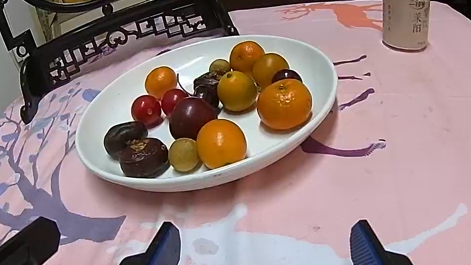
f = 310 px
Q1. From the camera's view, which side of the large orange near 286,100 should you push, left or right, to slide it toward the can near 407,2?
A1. left

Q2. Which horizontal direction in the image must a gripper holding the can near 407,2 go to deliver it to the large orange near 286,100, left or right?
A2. left

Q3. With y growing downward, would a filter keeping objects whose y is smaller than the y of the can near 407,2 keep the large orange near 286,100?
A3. no

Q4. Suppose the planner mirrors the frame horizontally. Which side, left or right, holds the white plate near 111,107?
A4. right

